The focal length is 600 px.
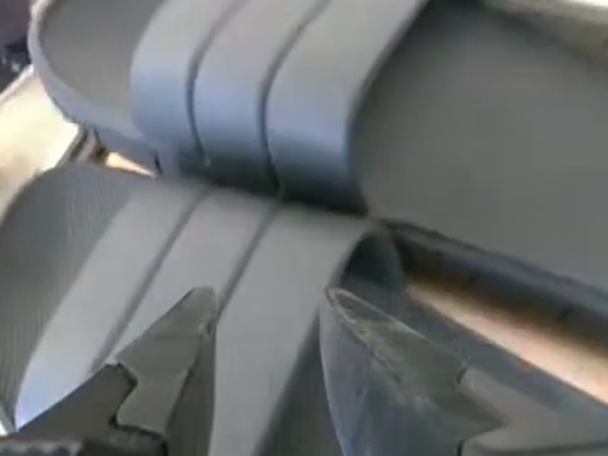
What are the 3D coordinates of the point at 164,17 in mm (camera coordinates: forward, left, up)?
(156, 38, 57)

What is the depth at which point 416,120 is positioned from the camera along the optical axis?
17.8cm

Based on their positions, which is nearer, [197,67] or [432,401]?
[432,401]

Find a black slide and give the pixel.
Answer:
(155, 296)

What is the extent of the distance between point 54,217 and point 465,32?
0.14m

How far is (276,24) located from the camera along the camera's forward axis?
0.496ft

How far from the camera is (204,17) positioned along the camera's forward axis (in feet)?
0.51

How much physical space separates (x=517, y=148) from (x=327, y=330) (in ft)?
0.33

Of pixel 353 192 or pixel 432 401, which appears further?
pixel 353 192

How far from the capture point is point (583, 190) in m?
0.17

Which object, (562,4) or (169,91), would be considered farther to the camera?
(562,4)

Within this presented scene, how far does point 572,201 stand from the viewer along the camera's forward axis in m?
0.17

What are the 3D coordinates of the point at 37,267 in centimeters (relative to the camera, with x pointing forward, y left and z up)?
(16.4, 7.8, -1.2)

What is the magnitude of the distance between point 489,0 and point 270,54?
0.308 ft

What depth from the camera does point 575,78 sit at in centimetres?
19.0

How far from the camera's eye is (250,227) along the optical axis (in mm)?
146

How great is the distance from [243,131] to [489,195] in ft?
0.23

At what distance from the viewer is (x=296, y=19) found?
5.96 inches
